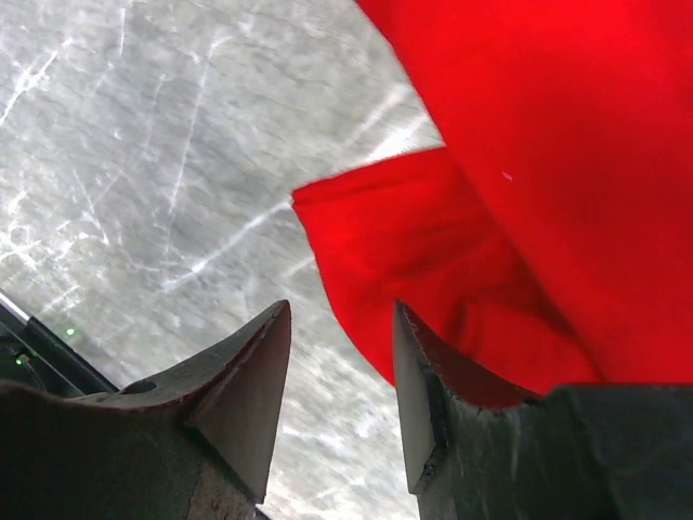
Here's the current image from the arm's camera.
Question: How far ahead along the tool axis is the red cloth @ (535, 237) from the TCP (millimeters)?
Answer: 7mm

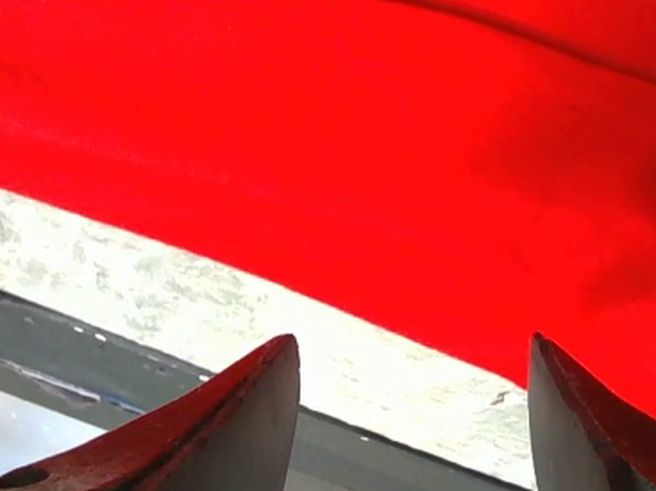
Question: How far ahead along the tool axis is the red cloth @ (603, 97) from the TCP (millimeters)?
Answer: 42mm

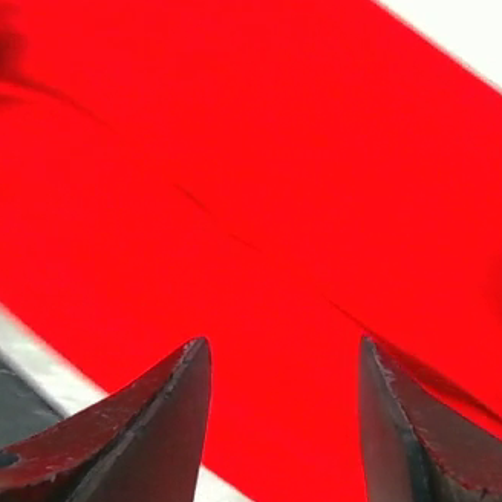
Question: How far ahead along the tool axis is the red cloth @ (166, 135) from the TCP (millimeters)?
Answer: 129mm

